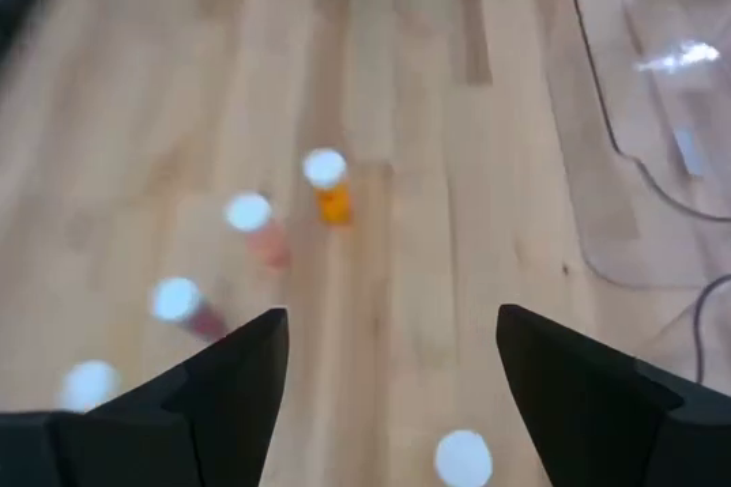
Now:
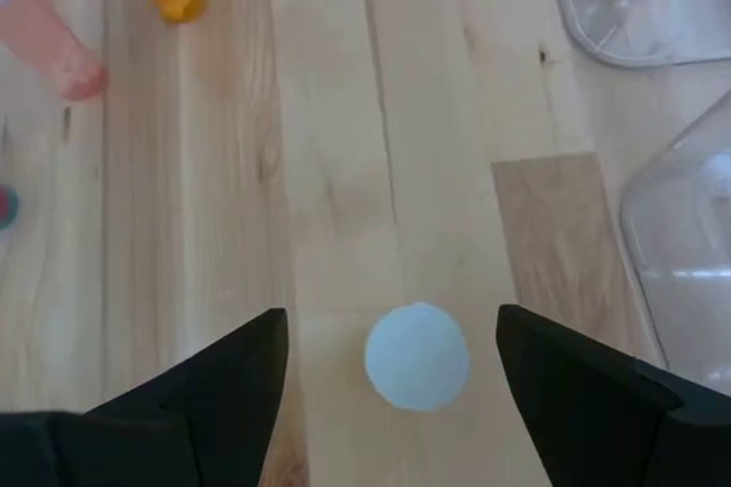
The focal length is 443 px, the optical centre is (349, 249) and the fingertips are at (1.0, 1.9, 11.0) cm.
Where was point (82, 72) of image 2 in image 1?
[274, 252]
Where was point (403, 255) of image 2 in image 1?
[460, 392]
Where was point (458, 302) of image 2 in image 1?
[492, 430]
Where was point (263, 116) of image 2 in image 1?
[380, 286]
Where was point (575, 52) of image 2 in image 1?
[588, 268]
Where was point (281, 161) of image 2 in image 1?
[388, 318]
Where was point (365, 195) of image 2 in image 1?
[439, 347]
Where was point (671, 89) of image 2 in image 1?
[656, 301]
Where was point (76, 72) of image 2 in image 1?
[271, 252]
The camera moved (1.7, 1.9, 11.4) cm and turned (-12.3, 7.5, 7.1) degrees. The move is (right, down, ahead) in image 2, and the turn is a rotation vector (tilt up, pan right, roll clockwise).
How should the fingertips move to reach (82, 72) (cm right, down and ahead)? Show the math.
Match in image 1: (274, 252)
Lens distortion: small
Without the rotation = (274, 252) rotated by (12.3, -7.5, -7.1) degrees = (205, 168)
Parallax in x = 205 − 82 = 123 px
Pixels from centre = 205 − 349 = -144 px
Depth = (focal length × move right − pixels from centre × move ahead) / parallax = (443 × 1.7 − (-144) × 11.4) / 123 = (753.1 − (-1641.6)) / 123 = 2394.7 / 123 = 19.5 cm
Right of the camera ≈ -12.0 cm
Down from the camera ≈ -7.9 cm
From the fingertips = (right, down, depth) − fingertips = (-12.0, -7.9, 19.5) − (1.0, 1.9, 11.0) = (-13.0, -9.8, 8.5) cm
Is that point where the fingertips would close? no
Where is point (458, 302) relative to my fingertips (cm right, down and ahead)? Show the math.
Match in image 1: (492, 430)
Lens distortion: small, but the shift is too small to rely on once the turn is undone
Depth by eye ≈ 17.4 cm
Right of the camera = (x − centre x) × depth / focal length = (458 − 349) × 17.4 / 443 = 4.3 cm
Down from the camera = (y − centre y) × depth / focal length = (302 − 249) × 17.4 / 443 = 2.1 cm
From the fingertips = (right, down, depth) − fingertips = (4.3, 2.1, 17.4) − (1.0, 1.9, 11.0) = (3.3, 0.2, 6.4) cm
Is that point where the fingertips would close? no
